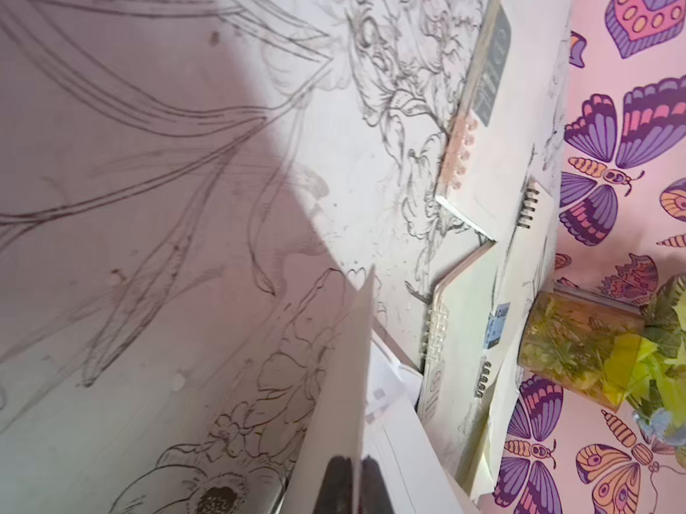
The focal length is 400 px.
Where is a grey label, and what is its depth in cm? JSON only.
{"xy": [501, 36], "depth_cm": 27.0}
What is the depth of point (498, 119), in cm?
30.3
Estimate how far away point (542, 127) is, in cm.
45.1
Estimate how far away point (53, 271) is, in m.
0.098
